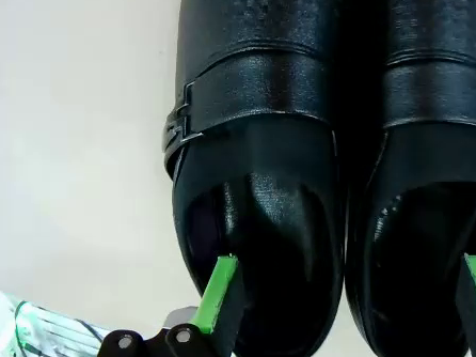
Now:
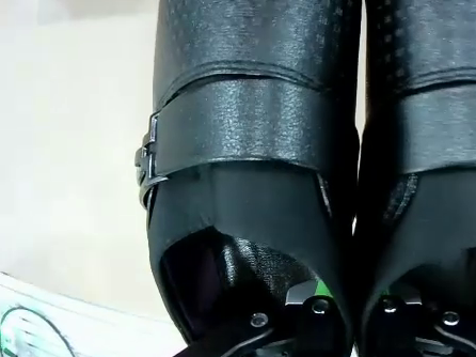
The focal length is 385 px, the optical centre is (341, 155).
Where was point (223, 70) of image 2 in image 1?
moved
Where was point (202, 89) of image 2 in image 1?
moved
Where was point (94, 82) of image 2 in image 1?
[62, 13]
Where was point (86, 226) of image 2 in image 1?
[93, 235]
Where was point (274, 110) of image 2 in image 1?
moved
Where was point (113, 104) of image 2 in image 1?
[98, 45]
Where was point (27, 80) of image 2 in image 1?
out of view
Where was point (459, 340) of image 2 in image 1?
on the gripper
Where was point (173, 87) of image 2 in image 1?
moved
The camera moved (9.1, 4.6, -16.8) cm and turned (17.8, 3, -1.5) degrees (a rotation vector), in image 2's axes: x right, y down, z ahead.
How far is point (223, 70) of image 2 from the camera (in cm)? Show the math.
Same point in image 1: it moved, so can't triangulate
Estimated depth ≈ 10.3 cm
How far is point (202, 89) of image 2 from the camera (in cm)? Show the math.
Same point in image 1: it moved, so can't triangulate
Estimated depth ≈ 10.3 cm
